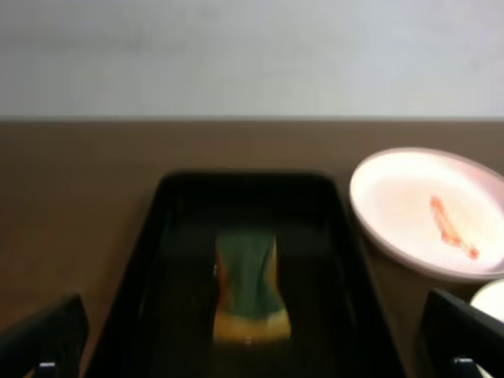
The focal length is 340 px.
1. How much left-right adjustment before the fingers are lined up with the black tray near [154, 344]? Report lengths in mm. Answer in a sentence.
To be in line with the black tray near [154, 344], the fingertips should slide 75 mm to the left.
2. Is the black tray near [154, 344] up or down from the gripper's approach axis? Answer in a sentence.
In gripper coordinates, the vertical direction toward the black tray near [154, 344] is down.
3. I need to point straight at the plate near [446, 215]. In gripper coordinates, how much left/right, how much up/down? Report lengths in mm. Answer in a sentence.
Aligning the claw with the plate near [446, 215] in the end effector's frame takes 206 mm to the right and 115 mm down.
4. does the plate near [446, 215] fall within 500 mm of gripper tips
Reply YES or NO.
YES
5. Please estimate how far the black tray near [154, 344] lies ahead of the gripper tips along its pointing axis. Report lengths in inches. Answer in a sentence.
In the pointing direction, the distance still to close between the jaws and the black tray near [154, 344] is 4.1 in.
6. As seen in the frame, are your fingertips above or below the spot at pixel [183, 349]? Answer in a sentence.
In the frame, the fingertips are above the spot at pixel [183, 349].
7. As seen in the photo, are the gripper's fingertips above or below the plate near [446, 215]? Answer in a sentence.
The gripper's fingertips appear below the plate near [446, 215] in the photo.
